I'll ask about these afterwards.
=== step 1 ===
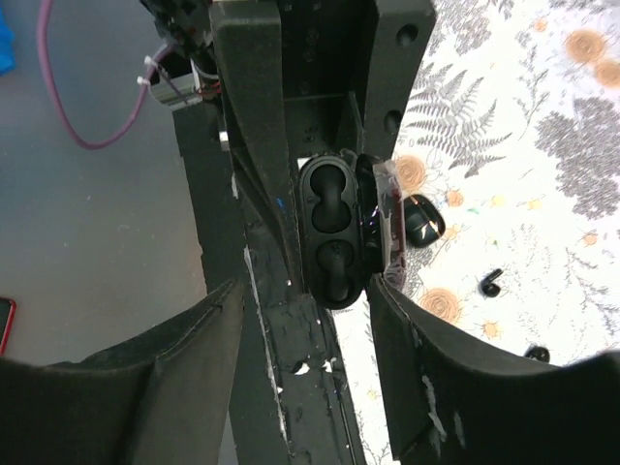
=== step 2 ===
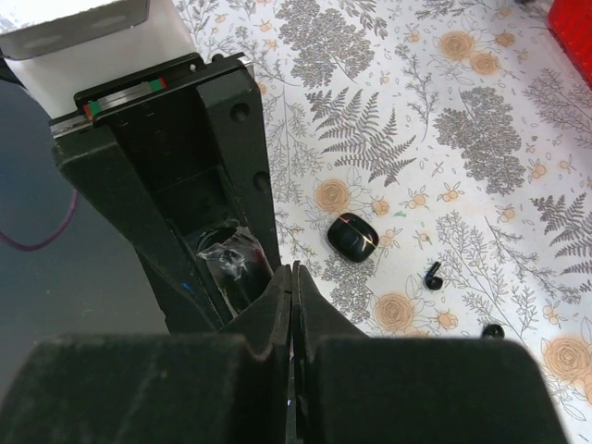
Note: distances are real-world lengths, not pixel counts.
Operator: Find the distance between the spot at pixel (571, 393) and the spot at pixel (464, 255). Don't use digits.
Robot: sixteen centimetres
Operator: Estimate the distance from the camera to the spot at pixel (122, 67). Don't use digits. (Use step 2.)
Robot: thirteen centimetres
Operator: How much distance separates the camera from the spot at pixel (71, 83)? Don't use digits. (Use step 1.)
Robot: fifty-one centimetres
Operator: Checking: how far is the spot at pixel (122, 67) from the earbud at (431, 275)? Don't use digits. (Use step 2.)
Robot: thirty-five centimetres
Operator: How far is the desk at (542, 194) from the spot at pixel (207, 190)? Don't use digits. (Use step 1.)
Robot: thirty-seven centimetres
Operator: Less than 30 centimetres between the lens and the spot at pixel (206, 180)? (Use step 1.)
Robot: no
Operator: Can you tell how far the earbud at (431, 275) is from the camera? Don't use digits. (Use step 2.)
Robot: thirty-nine centimetres
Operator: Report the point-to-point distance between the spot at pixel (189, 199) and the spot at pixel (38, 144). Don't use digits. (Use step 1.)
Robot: twenty-four centimetres
